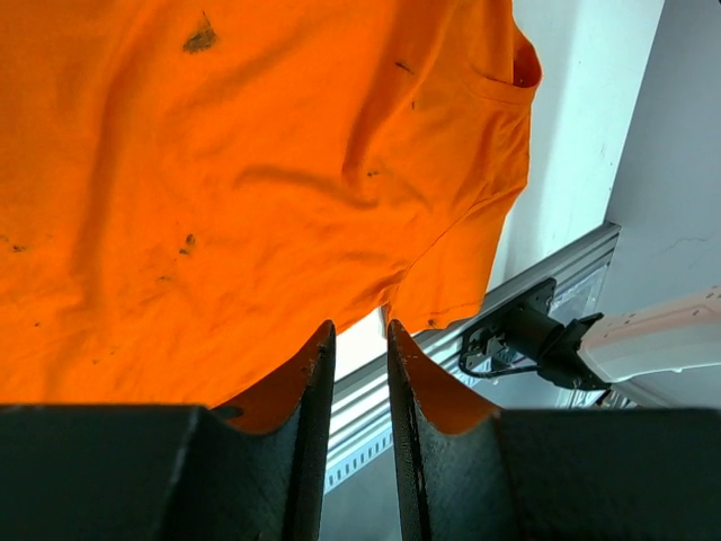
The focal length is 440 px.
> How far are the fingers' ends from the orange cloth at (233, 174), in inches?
6.6
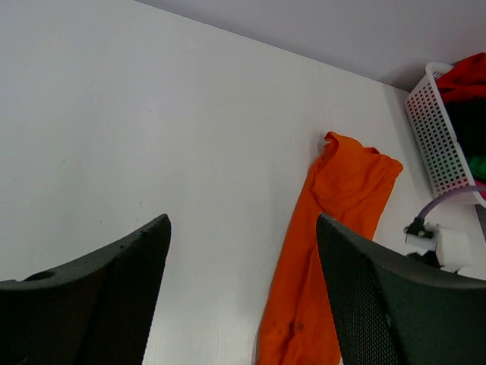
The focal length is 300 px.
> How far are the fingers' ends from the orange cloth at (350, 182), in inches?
17.6
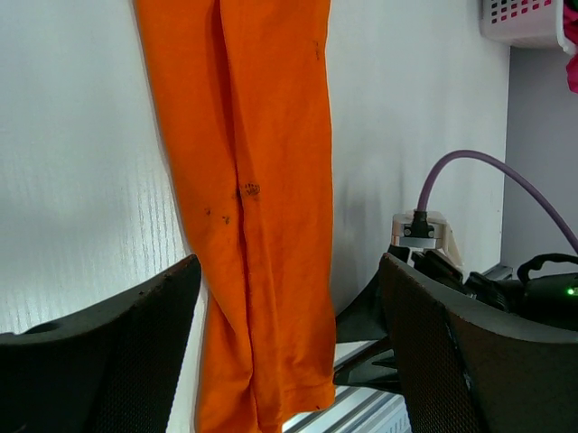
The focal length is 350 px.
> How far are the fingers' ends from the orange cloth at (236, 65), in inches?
5.7
